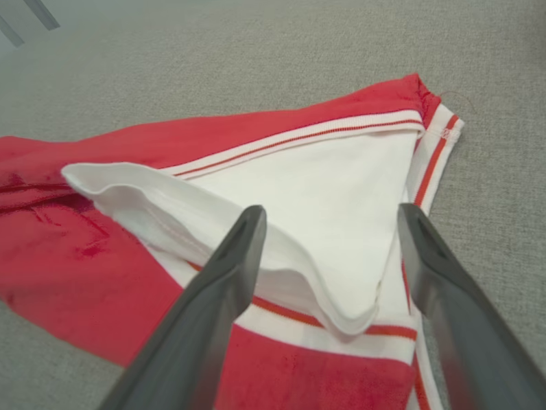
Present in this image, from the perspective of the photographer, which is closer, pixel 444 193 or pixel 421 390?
pixel 421 390

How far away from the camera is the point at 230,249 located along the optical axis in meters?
0.088

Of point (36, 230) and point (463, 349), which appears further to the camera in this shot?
point (36, 230)

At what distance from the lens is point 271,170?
0.171 meters

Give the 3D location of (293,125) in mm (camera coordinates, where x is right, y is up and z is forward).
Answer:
(11, 42, 178)

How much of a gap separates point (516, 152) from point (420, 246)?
0.110 meters

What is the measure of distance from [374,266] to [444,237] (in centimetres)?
3.6

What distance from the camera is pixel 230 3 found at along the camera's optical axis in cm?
39.8

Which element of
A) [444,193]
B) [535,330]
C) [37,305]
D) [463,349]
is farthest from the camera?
[37,305]

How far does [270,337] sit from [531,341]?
0.095m

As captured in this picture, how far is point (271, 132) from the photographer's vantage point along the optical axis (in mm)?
182

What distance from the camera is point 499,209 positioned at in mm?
137

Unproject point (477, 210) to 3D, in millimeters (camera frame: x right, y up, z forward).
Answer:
(91, -3, 141)

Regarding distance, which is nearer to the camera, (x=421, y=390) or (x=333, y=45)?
(x=421, y=390)

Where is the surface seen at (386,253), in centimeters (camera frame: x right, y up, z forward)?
(4.6, -2.0, 13.5)

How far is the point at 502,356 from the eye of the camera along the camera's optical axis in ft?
0.186

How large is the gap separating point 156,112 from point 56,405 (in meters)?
0.198

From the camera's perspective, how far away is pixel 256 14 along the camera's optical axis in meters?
0.344

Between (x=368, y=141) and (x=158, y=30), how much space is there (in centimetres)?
35.0

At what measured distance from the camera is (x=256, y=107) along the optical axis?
0.235m

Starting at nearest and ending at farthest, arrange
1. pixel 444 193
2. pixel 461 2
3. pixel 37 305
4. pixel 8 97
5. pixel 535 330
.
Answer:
1. pixel 535 330
2. pixel 444 193
3. pixel 37 305
4. pixel 461 2
5. pixel 8 97

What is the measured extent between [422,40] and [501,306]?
7.30 inches

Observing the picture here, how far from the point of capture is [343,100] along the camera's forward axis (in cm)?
17.7
